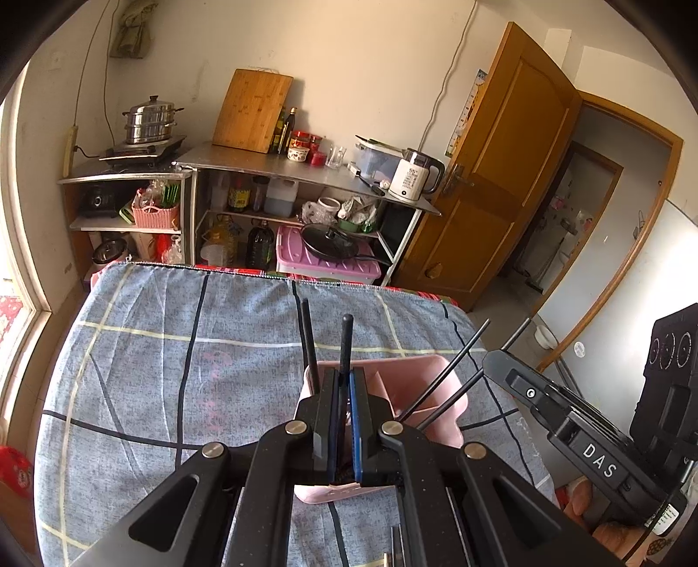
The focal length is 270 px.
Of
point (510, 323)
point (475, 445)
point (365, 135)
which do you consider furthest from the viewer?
point (510, 323)

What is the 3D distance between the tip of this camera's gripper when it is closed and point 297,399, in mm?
218

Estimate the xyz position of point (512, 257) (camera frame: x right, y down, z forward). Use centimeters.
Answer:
(206.2, -59.6, 282.1)

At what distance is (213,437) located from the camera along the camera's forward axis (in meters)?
0.248

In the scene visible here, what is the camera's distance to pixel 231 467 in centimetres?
6.4

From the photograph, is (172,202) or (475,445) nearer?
(475,445)

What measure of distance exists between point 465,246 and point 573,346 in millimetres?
952

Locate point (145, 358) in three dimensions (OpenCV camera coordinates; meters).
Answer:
(-0.266, 0.071, 0.279)

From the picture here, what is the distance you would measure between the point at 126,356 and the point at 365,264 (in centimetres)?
122.2

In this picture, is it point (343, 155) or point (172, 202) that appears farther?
point (343, 155)

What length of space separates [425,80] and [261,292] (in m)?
1.517

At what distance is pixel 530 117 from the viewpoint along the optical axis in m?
0.931

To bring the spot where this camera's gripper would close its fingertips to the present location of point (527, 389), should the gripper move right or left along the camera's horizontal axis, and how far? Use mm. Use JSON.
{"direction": "right", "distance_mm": 103}

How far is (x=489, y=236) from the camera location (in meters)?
1.497

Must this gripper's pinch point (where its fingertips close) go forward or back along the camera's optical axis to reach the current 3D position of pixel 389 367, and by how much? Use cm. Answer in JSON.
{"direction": "forward", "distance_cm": 11.1}

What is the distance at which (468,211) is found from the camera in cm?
133.8

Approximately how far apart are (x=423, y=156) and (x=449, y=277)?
2.913ft

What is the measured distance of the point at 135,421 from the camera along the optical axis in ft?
0.709

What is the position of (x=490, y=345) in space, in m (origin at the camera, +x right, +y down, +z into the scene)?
(1.097, 0.307, 1.820)

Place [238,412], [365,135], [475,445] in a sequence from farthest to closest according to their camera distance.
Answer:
[365,135] > [238,412] > [475,445]

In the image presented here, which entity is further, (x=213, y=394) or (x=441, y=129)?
(x=441, y=129)

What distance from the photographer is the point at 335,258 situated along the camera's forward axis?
4.159ft

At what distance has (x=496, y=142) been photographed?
104.8 cm

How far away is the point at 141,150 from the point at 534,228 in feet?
12.106

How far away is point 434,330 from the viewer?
0.520 m

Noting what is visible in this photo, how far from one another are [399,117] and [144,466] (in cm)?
169.2

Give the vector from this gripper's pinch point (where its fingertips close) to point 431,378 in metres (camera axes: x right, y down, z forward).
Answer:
(0.090, 0.042, 0.135)
